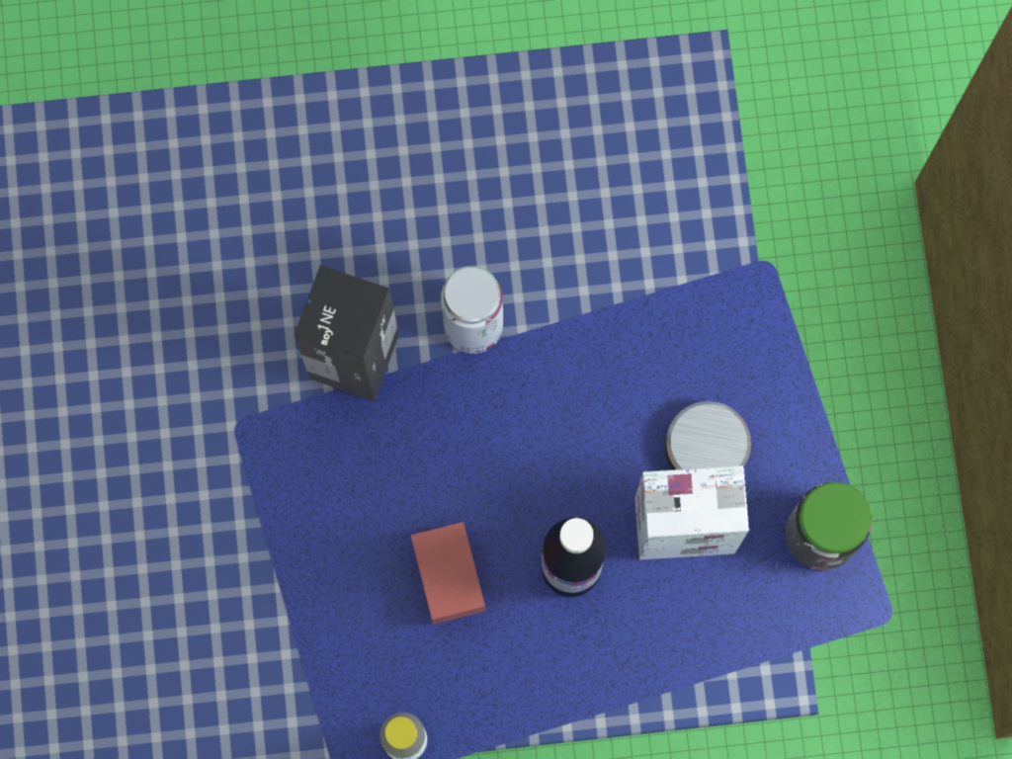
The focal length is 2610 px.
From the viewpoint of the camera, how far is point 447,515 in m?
2.646

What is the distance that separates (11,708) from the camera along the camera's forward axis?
260.8 centimetres

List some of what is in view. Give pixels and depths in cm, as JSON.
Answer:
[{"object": "box", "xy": [691, 512], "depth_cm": 248.4}, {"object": "jar", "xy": [828, 526], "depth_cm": 252.0}]

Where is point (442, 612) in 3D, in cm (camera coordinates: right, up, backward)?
(-6.3, -23.0, -258.3)

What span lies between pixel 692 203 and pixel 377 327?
412 millimetres

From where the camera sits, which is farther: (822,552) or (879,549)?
(879,549)

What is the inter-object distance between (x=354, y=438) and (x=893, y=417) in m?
1.007

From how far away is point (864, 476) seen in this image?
3.404m

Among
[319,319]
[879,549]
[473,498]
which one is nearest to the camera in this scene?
[319,319]

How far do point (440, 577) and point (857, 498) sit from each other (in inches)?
16.45

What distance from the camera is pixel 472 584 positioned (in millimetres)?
2589

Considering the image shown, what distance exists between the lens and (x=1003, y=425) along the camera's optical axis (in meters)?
3.083

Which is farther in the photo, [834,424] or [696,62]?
[834,424]

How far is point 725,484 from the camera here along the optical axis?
8.166ft

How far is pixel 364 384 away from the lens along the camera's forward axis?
8.524 ft

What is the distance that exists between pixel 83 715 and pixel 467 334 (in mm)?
540

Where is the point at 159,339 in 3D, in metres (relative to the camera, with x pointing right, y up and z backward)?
(-0.356, 0.041, -2.684)

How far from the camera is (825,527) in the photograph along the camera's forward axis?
252.0 centimetres
